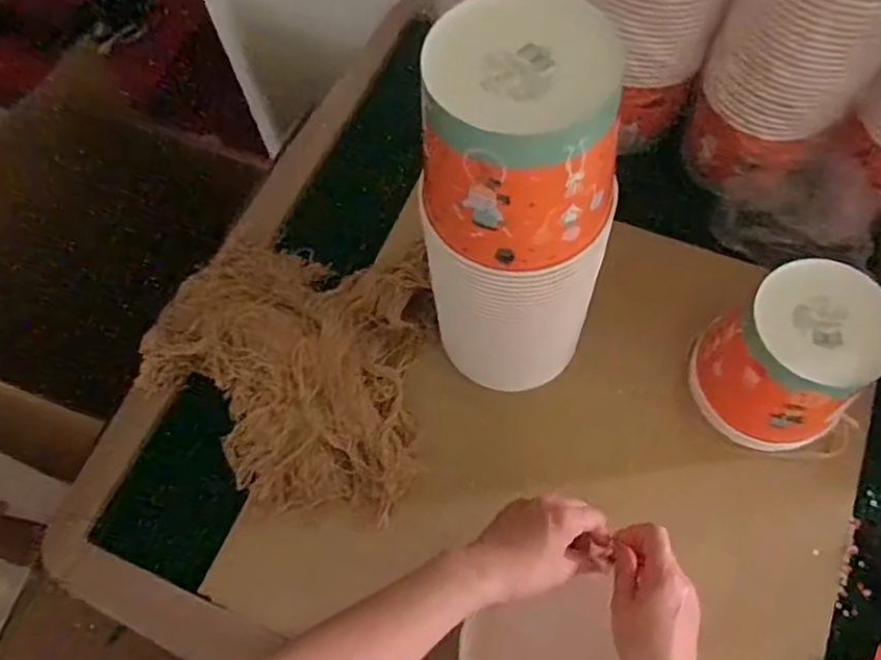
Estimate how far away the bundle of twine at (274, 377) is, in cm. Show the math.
Edge pixels: (142, 344), (426, 344)
Physical span ≈ 32.1 cm
Span in pixels = 426 - 142 = 284 px
Focal length ≈ 650 px
Depth = focal length × physical span / span in pixels = 650 × 32.1 / 284 = 73.5 cm
